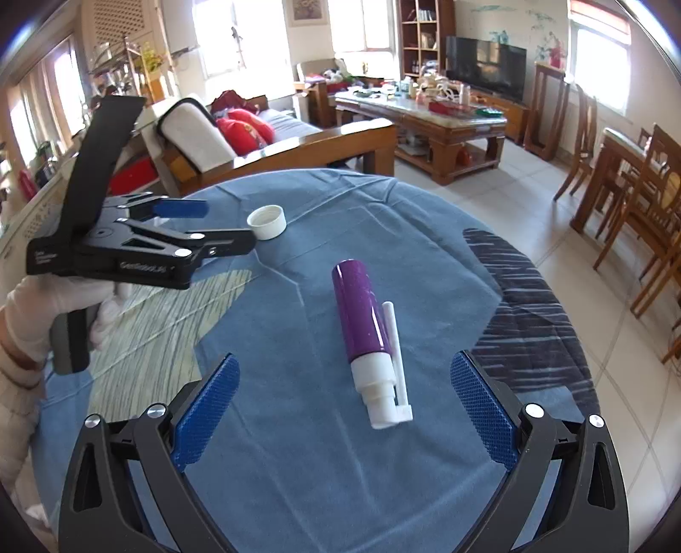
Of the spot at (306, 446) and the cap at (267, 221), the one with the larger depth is the cap at (267, 221).
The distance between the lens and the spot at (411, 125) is 148.5 cm.
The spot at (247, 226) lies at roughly 25.3 cm from the camera.
